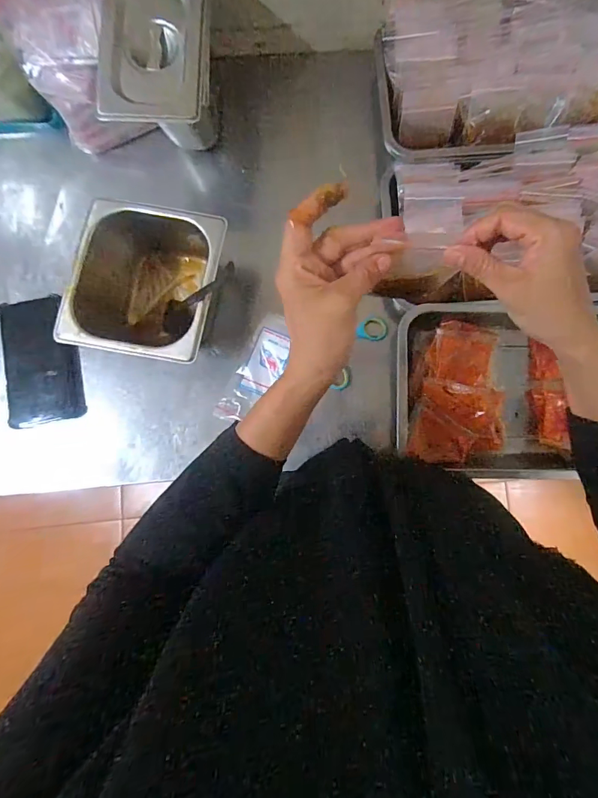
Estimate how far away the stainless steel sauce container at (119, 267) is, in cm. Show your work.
Edges: (69, 281), (214, 305)
True span ≈ 18.3 cm
Span in the image = √((214 − 69)² + (305 − 281)²) = 147 px
Focal length ≈ 420 px
Depth = focal length × true span ÷ span in the image = 420 × 18.3 ÷ 147 = 52.3 cm
